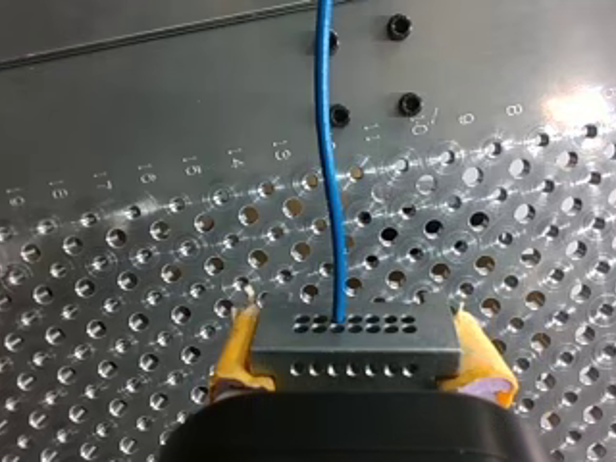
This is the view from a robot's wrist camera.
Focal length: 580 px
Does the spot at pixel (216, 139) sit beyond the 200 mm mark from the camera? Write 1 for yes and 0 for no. 1
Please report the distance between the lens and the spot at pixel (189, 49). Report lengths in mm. That's 248 mm.
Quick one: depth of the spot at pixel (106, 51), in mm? Its depth is about 251 mm.
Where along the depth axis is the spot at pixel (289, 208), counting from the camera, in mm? 261 mm or so.
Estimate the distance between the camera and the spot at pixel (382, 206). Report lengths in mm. Somewhere near 254 mm.
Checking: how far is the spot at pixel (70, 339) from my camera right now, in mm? I'd say 277 mm.
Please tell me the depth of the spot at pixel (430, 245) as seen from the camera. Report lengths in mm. 255 mm or so.
